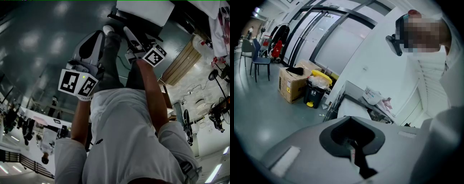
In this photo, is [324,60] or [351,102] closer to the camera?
[351,102]

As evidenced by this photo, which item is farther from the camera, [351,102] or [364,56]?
[364,56]

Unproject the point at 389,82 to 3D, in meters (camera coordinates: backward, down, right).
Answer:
(-1.162, -0.206, 0.976)

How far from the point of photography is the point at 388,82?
3.801 ft

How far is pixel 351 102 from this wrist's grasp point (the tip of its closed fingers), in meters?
0.195

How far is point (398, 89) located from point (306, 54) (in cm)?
288.7

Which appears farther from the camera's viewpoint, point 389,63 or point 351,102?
point 389,63

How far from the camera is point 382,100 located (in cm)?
48.7

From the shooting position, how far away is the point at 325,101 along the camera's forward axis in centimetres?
134.4

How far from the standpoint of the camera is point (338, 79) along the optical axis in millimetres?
1093

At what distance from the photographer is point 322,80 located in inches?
31.18

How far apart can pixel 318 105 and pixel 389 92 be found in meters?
1.750

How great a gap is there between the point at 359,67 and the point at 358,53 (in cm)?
27.9

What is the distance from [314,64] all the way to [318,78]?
611 mm

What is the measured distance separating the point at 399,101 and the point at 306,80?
2.459 m

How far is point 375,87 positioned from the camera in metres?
1.199

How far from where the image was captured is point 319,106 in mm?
1096

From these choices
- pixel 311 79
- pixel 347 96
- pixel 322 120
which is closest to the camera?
pixel 347 96

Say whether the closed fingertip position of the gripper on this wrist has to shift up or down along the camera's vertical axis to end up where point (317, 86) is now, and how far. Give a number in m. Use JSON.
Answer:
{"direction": "up", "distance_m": 0.127}

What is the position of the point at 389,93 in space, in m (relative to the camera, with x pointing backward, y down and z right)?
(-1.256, 0.065, 1.048)

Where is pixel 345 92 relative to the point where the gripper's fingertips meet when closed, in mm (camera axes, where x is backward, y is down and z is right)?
(-197, -44, -30)

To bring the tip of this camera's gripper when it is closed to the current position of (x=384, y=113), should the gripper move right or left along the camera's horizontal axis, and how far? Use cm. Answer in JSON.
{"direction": "right", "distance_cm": 26.3}

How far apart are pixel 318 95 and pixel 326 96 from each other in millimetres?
652

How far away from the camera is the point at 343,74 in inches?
41.97

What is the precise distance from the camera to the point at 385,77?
3.683 feet

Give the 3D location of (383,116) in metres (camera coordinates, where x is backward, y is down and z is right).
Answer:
(-0.343, 0.192, 0.254)

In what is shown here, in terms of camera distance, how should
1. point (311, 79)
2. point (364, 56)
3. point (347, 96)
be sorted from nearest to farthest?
point (347, 96) → point (311, 79) → point (364, 56)
